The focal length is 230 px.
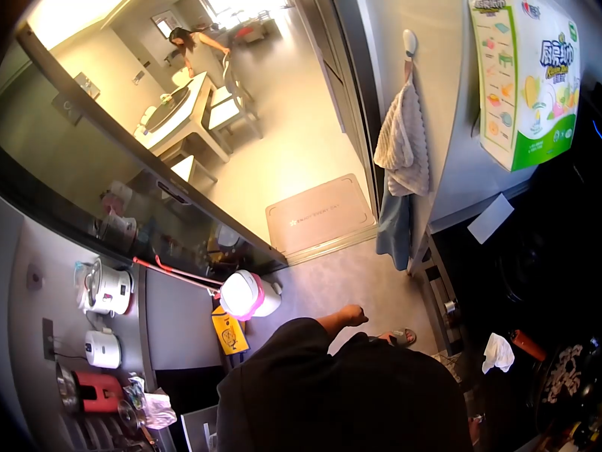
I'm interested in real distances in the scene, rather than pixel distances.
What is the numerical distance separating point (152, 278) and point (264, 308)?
78.3cm

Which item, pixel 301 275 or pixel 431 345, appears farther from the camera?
pixel 301 275

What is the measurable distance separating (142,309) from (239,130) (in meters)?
2.191

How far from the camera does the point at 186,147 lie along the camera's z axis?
2.235 metres

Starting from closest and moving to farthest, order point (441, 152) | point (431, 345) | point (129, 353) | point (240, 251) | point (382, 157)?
point (441, 152) < point (382, 157) < point (129, 353) < point (431, 345) < point (240, 251)

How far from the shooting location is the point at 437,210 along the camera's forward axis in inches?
25.01

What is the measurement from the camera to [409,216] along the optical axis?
788 millimetres

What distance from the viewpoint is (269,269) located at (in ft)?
5.359

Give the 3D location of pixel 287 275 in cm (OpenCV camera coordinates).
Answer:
(-9.9, 34.8, 160.2)

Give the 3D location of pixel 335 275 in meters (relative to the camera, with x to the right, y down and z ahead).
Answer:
(0.225, 0.329, 1.494)

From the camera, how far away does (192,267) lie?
63.23 inches

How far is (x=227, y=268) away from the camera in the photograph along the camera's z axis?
1667 millimetres

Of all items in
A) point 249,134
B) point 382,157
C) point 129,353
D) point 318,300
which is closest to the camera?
point 382,157

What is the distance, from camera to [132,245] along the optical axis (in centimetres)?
112.2

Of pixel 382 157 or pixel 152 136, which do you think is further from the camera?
pixel 152 136

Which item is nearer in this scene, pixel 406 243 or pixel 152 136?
pixel 406 243

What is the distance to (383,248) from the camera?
41.46 inches

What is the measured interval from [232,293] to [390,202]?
3.305 feet

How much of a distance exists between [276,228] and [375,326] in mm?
1013

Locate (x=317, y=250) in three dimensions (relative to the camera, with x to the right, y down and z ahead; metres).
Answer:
(0.113, 0.171, 1.617)

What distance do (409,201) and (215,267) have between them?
1.433m

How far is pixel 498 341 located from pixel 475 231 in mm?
354

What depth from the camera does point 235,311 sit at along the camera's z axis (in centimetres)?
126.3
